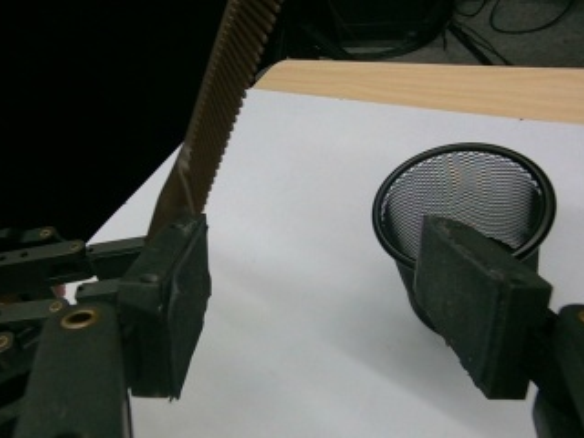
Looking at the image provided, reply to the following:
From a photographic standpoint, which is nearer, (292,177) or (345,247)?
(345,247)

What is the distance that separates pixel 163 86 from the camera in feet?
4.224

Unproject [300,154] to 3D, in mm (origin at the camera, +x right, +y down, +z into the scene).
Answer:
(9, -73, 450)

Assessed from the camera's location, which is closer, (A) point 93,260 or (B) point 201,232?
(B) point 201,232

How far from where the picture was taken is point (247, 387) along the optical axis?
0.992 ft

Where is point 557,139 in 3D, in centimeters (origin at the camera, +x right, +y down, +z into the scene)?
(21.7, -6.5, 33.0)

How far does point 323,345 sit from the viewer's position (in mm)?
300

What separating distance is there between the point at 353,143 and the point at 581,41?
128.9cm

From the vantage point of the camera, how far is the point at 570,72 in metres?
0.397

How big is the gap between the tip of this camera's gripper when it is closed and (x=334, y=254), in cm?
23.7

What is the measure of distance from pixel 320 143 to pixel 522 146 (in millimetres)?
197

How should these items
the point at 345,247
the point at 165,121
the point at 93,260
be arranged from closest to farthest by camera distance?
1. the point at 93,260
2. the point at 345,247
3. the point at 165,121

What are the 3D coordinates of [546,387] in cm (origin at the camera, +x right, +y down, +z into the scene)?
(4.3, 2.8, 6.8)

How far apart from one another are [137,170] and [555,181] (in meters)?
1.228

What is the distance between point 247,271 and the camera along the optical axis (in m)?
0.375

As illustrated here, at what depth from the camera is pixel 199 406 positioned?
30.8cm

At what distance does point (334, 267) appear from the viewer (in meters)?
0.339

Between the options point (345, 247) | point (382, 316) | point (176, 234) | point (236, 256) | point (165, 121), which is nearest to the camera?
point (176, 234)

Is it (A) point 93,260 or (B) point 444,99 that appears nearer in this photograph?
(A) point 93,260

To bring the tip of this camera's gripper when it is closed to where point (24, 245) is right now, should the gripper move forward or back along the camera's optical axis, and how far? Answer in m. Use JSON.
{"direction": "forward", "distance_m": 0.084}

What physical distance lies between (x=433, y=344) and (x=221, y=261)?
210 millimetres

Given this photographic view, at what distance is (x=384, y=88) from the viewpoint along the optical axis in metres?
0.495

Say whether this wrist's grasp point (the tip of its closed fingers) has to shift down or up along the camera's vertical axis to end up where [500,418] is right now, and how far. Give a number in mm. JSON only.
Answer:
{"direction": "down", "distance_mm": 109}

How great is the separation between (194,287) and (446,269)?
54 mm

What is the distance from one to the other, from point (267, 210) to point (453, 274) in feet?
1.095

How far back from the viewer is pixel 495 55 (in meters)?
1.388

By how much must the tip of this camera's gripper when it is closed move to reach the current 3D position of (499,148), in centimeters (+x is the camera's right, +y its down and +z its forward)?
(11.1, -4.6, 11.3)
